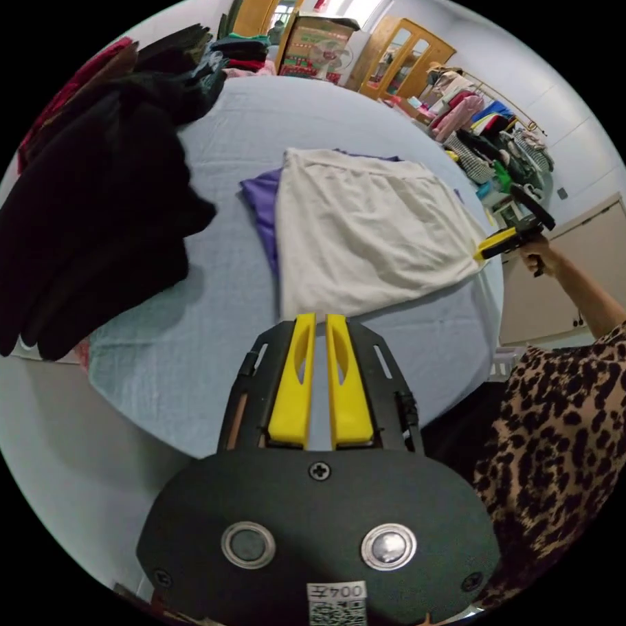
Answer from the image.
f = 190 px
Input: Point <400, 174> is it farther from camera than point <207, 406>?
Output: Yes
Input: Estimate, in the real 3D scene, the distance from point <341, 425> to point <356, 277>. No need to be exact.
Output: 20 cm
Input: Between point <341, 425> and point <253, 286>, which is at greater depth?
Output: Point <253, 286>
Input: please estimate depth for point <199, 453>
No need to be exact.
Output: 16 cm
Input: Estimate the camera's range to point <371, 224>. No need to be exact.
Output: 27 cm
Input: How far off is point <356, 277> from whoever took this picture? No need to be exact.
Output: 24 cm
